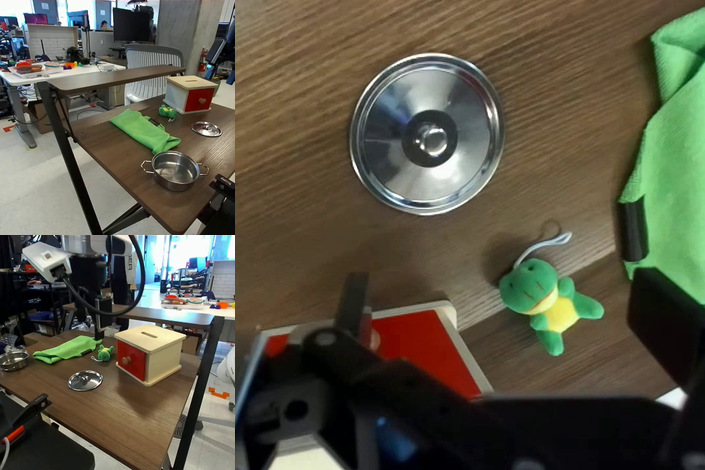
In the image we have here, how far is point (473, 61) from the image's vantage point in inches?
11.02

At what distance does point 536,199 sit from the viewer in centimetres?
33.2

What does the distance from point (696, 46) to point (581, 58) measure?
0.07m

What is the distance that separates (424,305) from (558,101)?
0.16 m

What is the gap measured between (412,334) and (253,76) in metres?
0.17

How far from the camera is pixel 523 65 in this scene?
29.1 centimetres

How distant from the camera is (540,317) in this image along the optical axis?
0.33 m

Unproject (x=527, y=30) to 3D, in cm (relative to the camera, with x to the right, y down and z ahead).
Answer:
(3.2, -11.8, 28.3)

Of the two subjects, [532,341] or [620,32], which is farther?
[532,341]

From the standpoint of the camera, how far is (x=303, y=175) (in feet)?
0.90

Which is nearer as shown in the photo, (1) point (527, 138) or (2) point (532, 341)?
(1) point (527, 138)

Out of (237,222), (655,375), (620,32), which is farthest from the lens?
(655,375)

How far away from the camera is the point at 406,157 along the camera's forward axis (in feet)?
0.94

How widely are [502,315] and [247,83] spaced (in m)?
0.23

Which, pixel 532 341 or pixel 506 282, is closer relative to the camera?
pixel 506 282

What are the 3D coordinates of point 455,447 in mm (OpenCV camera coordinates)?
(-2, 34, 76)

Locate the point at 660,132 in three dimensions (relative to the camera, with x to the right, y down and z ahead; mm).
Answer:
(122, -67, 326)

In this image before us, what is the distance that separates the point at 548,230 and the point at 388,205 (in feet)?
0.38

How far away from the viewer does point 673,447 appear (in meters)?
0.08

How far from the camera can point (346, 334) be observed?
4.54 inches

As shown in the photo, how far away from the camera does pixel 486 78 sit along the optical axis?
28.3cm

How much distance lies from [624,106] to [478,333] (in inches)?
7.34

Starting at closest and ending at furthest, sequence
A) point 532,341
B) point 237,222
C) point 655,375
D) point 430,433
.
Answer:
point 430,433 < point 237,222 < point 532,341 < point 655,375
